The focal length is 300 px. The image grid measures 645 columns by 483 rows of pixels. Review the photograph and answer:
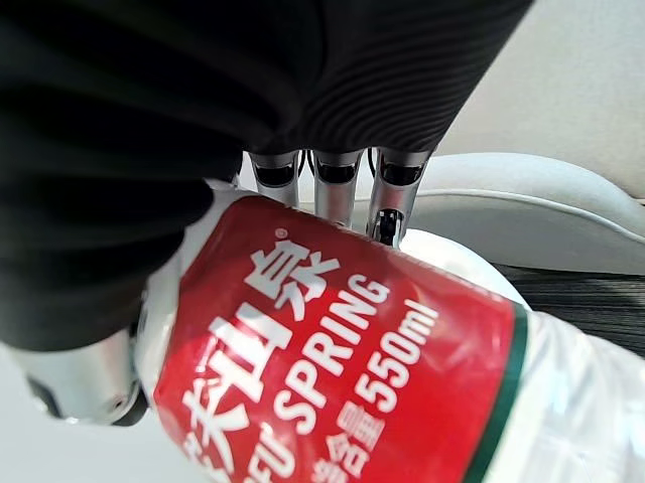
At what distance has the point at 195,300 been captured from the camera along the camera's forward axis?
0.074 meters

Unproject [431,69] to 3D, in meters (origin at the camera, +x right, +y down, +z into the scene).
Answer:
(0.021, -0.032, 0.054)

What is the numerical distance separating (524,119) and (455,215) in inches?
6.41

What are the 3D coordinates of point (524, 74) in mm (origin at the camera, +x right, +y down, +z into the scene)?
(302, -254, 432)

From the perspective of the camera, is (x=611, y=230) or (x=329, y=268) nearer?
(x=329, y=268)

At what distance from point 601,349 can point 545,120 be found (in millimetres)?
438

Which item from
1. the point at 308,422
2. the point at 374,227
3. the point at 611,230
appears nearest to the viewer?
the point at 308,422

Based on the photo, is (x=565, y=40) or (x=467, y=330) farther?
(x=565, y=40)

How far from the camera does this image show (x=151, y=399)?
73 millimetres

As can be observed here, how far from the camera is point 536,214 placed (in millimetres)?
349

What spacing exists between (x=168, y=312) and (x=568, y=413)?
8.8 cm

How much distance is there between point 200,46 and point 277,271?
0.049 metres

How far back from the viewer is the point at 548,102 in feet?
1.275

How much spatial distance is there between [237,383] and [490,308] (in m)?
0.061

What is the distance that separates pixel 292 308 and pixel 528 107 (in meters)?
0.503

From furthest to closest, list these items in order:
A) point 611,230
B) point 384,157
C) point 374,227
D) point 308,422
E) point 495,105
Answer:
point 495,105 → point 611,230 → point 374,227 → point 384,157 → point 308,422

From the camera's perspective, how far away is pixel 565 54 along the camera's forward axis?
379 mm

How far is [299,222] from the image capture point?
0.086 meters

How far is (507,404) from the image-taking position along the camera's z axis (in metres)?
0.061

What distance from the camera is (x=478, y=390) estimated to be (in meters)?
0.062

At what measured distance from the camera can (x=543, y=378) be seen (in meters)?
0.064

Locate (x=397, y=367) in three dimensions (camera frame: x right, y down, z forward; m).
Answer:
(0.018, 0.024, 0.064)

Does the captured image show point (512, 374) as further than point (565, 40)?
No
